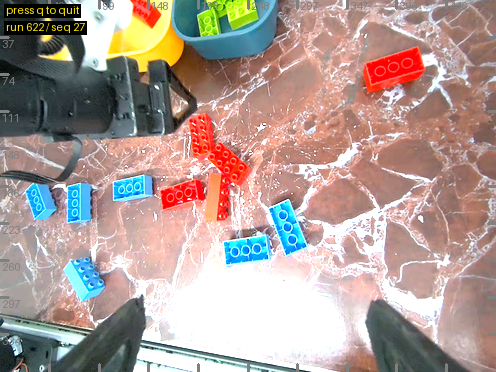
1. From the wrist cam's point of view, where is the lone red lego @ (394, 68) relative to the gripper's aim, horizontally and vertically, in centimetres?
Roughly 19.3 centimetres right and 7.6 centimetres up.
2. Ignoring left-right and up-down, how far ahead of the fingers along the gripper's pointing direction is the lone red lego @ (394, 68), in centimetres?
Looks like 26.9 centimetres.
